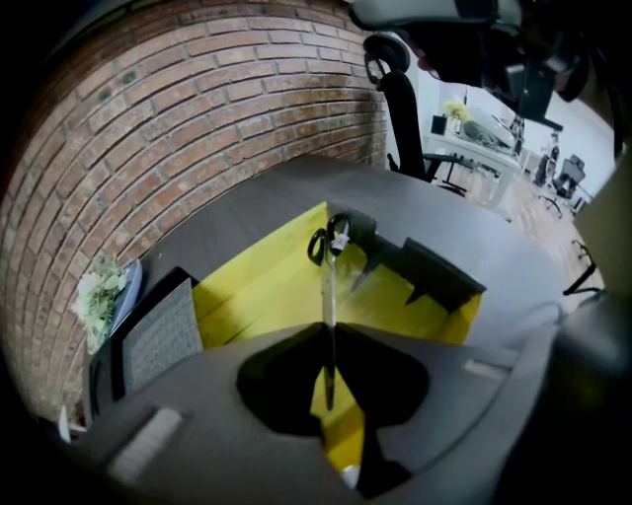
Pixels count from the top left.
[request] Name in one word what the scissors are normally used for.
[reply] Cutting
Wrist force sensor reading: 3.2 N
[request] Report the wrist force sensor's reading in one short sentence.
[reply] The wrist force sensor reads 3.2 N.
[request] camera to pixel (x=283, y=278) distance pls
[reply] Somewhere near 17.5 centimeters.
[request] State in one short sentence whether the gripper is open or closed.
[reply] The gripper is closed.
[request] depth of the spot at (x=251, y=291)
[reply] That's 16.8 centimeters.
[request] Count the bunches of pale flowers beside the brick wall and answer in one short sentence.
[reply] There is one bunch of pale flowers beside the brick wall.
[request] Can you tell how far pixel (x=248, y=294) is from the camera?
[reply] 16.6 centimeters.
